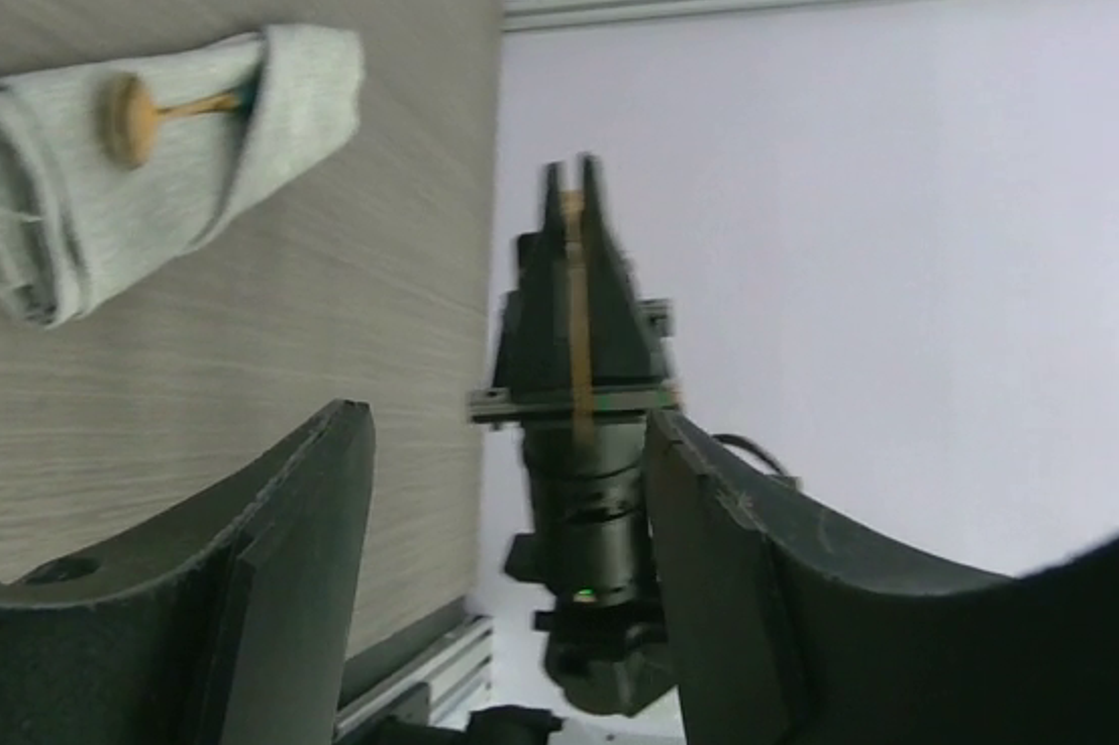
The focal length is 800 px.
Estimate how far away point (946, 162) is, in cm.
84.2
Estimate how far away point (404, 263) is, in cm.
67.2
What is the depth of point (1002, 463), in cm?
78.4
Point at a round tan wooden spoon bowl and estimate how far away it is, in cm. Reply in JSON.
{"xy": [128, 120], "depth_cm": 32.8}
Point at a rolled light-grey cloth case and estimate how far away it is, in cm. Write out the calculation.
Position in the image: (140, 194)
Edges: (112, 60), (216, 236)
Size in pixels = sqrt((216 - 112)^2 + (236 - 60)^2) = 204 px
Actual size ≈ 8.9 cm
Distance = focal length * actual size / size in pixels = 800 * 8.9 / 204 = 34.9 cm
